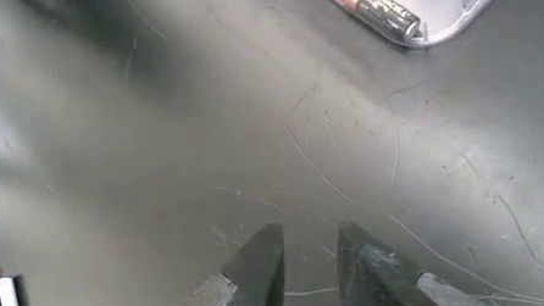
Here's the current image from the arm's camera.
Give the depth of the point at (240, 72) relative to the camera. -> around 26.7cm
how far apart the point at (460, 270) and the point at (326, 70) -> around 13.3cm
Compute the norm of the vector from the point at (439, 209) to the point at (138, 154). -> around 20.4cm
What's the z-distance of the point at (460, 270) from the camera? -> around 18.9cm
Need depth of the point at (326, 70) from the camera. -> around 24.2cm
